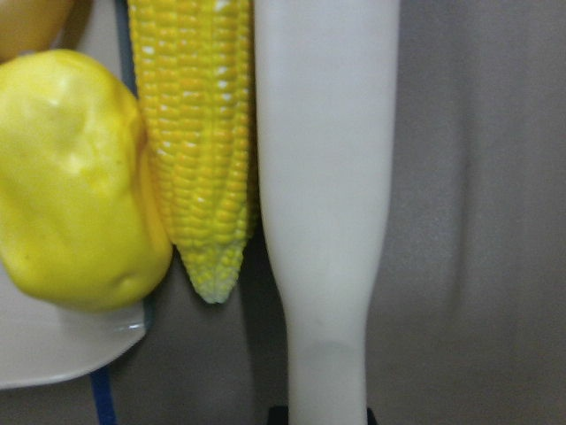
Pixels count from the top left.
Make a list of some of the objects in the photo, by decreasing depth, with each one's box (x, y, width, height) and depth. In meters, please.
1. white plate: [0, 2, 146, 387]; 0.202 m
2. yellow fruit: [0, 0, 74, 62]; 0.151 m
3. yellow bell pepper: [0, 50, 172, 261]; 0.133 m
4. yellow corn cob: [128, 0, 129, 303]; 0.129 m

